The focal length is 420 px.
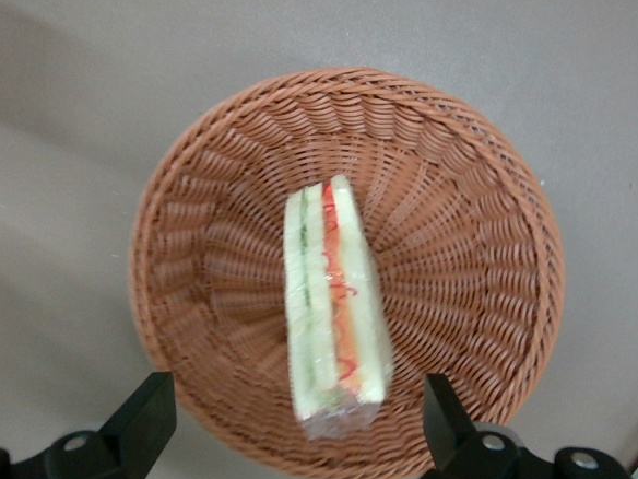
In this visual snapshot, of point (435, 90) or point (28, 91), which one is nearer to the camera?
point (435, 90)

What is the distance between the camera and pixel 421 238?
0.31 metres

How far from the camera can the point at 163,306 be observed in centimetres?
31.8

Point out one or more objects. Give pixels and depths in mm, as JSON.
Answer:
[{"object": "basket", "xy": [473, 228], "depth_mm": 304}, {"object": "sandwich", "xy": [331, 304], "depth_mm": 240}]

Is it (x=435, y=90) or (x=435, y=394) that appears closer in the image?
(x=435, y=394)

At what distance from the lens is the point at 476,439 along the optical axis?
10.4 cm

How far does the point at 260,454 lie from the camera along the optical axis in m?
0.32

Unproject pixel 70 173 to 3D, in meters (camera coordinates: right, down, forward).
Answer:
(-0.200, -0.053, 0.348)

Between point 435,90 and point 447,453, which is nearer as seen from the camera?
point 447,453

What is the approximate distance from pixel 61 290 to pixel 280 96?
263 millimetres

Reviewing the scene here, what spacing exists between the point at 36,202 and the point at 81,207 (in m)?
0.04

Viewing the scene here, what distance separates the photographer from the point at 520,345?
27.8 centimetres

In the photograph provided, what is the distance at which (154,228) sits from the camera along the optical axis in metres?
0.30

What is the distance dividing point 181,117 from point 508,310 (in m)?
0.28

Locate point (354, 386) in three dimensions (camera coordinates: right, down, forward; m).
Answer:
(0.018, 0.076, 0.218)

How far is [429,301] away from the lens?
316 millimetres

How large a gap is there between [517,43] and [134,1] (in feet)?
0.90

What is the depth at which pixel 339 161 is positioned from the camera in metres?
0.31
